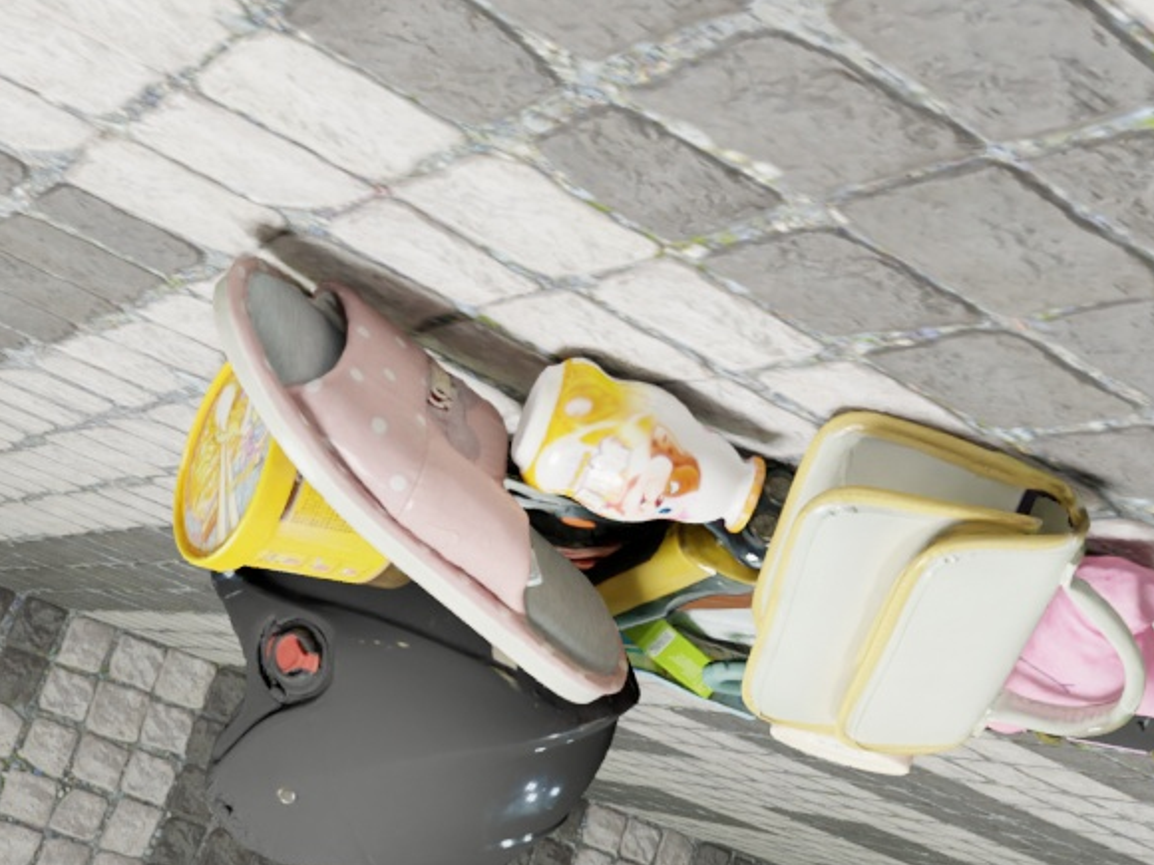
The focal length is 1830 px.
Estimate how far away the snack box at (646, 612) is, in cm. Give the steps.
Edge pixels: (676, 530), (676, 684)
Actual size ~ 10.4 cm
Size in the image = 684 - 530 = 154 px
Distance = focal length * actual size / size in the image = 1830 * 10.4 / 154 = 123.6 cm
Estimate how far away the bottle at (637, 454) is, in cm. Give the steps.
Edge pixels: (521, 410), (757, 501)
Actual size ~ 11.2 cm
Size in the image = sqrt((757 - 521)**2 + (501 - 410)**2) = 253 px
Distance = focal length * actual size / size in the image = 1830 * 11.2 / 253 = 81.0 cm
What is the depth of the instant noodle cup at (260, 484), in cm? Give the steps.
Edge pixels: (223, 365), (405, 584)
Actual size ~ 15.2 cm
Size in the image = sqrt((405 - 223)**2 + (584 - 365)**2) = 285 px
Distance = focal length * actual size / size in the image = 1830 * 15.2 / 285 = 97.6 cm
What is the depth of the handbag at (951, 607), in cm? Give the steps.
Edge pixels: (744, 670), (1143, 670)
Actual size ~ 17.3 cm
Size in the image = 1143 - 744 = 399 px
Distance = focal length * actual size / size in the image = 1830 * 17.3 / 399 = 79.3 cm
